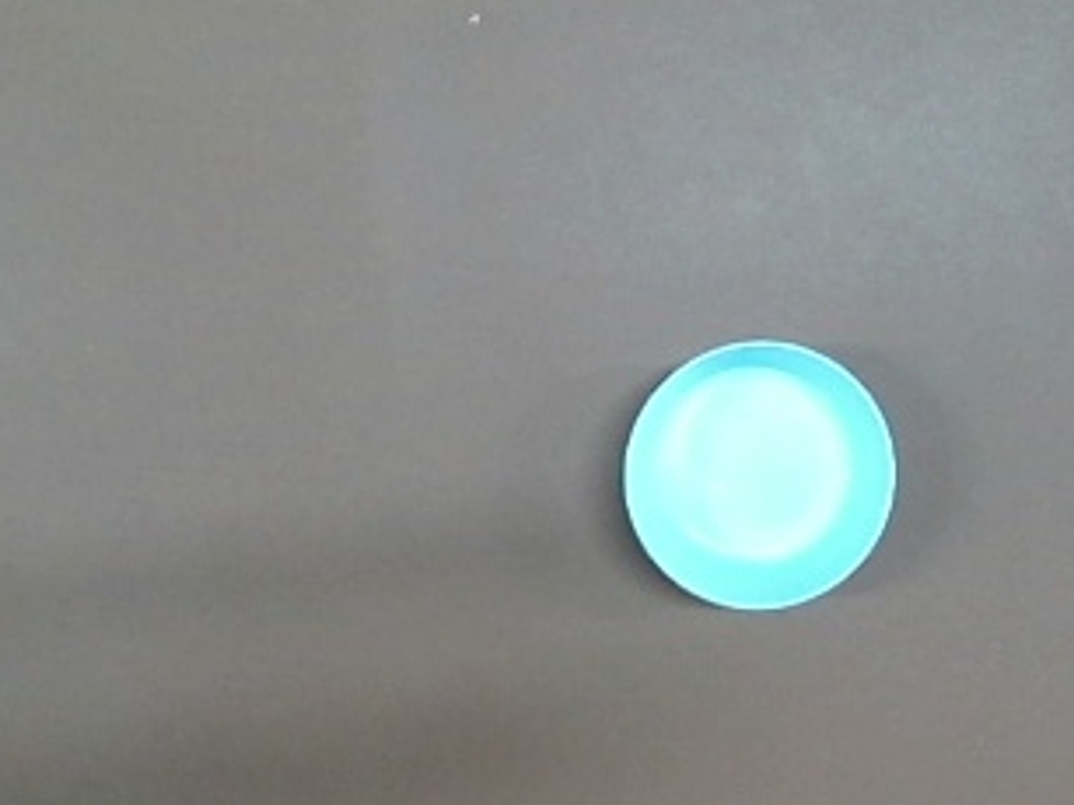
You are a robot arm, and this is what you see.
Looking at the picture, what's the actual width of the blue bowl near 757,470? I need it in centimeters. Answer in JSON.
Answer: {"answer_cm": 12}
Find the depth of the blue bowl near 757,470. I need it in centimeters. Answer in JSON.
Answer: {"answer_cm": 63}
